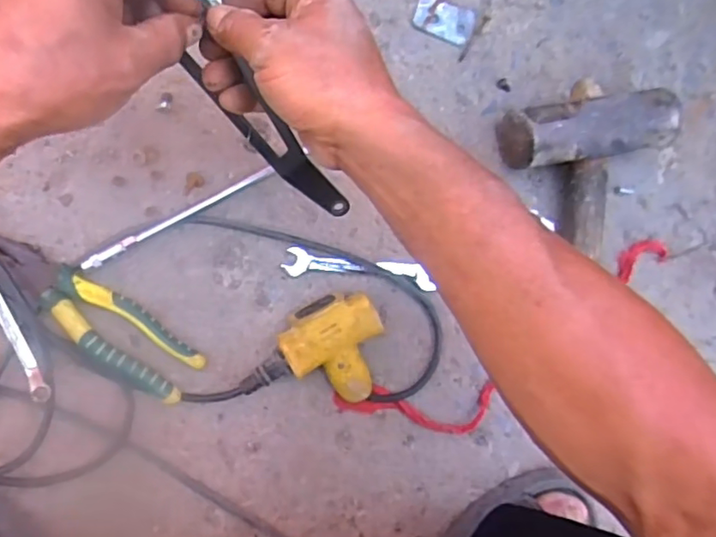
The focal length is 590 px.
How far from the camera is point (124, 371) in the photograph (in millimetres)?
455

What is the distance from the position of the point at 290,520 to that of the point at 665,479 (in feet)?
1.10

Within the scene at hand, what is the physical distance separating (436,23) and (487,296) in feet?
1.02

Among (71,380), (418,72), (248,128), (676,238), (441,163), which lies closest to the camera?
(441,163)

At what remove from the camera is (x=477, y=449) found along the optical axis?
1.839 ft

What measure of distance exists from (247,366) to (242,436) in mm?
62

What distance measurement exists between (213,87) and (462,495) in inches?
16.78

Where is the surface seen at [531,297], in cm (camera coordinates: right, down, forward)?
(8.3, 1.4, 29.4)

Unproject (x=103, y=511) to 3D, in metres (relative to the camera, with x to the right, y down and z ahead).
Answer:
(-0.215, 0.204, 0.480)

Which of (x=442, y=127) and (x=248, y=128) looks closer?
(x=248, y=128)

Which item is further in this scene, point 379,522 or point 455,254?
point 379,522

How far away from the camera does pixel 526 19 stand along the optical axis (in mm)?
543

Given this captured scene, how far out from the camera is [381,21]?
51.0cm

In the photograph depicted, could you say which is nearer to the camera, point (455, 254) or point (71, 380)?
point (455, 254)

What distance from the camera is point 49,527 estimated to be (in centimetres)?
46.6

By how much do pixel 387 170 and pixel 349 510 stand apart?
1.148 ft

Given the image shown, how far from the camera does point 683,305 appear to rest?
60.7 cm

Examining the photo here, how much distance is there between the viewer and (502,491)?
55.9 cm

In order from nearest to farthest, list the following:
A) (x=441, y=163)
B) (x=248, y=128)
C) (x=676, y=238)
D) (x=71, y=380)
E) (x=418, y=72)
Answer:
(x=441, y=163), (x=248, y=128), (x=71, y=380), (x=418, y=72), (x=676, y=238)

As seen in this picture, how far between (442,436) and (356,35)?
0.38 meters

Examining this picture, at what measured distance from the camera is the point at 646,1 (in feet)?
1.89

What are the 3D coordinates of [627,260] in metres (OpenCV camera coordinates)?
(0.252, -0.008, 0.582)

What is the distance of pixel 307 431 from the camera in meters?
0.52
